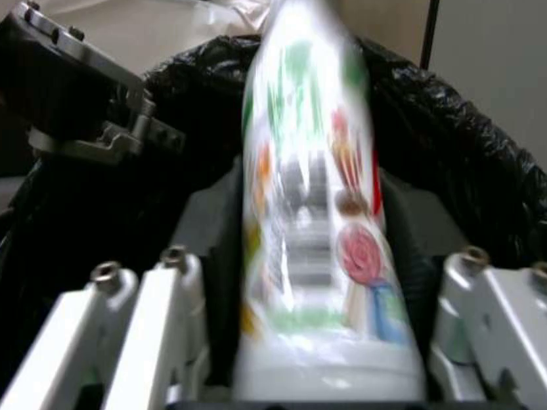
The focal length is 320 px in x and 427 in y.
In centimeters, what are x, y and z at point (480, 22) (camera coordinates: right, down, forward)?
(47.5, -31.4, 69.9)

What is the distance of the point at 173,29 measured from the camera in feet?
2.581

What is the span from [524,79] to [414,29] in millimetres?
282

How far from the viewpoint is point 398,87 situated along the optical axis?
16.6 centimetres

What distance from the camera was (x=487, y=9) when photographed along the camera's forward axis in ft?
2.248

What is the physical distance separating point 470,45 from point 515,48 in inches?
3.71

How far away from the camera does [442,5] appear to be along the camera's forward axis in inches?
29.92

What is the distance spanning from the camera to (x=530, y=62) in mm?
634

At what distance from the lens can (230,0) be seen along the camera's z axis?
92.4 centimetres

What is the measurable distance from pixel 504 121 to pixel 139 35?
84.4 cm

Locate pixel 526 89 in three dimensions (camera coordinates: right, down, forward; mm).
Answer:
(538, -184, 645)

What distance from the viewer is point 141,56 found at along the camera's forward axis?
0.755 metres

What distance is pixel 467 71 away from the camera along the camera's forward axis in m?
0.732

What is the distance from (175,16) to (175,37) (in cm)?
3.7

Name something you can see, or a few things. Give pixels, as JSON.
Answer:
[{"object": "bottle", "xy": [312, 159]}]
